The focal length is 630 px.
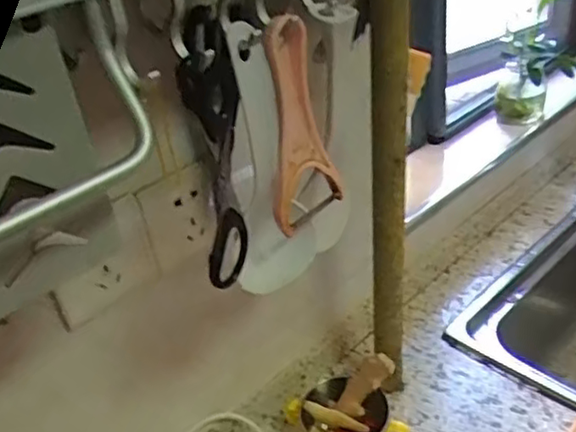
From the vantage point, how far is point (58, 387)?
0.532 meters

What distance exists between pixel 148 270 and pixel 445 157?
605 millimetres

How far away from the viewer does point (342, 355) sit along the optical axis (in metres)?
0.765

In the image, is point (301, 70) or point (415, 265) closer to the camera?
point (301, 70)

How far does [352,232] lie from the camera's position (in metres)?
0.729

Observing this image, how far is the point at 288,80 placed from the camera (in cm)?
40.3

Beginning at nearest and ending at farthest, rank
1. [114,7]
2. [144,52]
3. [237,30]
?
[114,7]
[237,30]
[144,52]

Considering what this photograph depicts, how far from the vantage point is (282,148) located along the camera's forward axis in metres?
0.418

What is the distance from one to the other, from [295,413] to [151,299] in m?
0.226

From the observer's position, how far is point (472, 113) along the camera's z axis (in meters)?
1.023

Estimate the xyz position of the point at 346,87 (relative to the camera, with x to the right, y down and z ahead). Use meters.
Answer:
(0.055, -0.121, 0.592)

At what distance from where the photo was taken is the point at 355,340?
79.0 cm

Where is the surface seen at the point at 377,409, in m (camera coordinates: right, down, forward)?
(0.095, 0.206, 0.663)

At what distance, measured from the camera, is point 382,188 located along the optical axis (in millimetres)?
594

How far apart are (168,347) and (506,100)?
27.45 inches

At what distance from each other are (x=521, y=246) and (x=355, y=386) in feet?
1.356

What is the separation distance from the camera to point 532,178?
1.027 metres

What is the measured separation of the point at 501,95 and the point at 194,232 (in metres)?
0.651

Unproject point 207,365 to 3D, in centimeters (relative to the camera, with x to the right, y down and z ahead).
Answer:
(-8.2, 15.2, 63.9)

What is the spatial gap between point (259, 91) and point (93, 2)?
0.379 feet

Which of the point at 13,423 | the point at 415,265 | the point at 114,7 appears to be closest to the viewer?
the point at 114,7

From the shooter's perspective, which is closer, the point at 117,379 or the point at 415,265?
the point at 117,379

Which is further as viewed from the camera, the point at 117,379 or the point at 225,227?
the point at 117,379
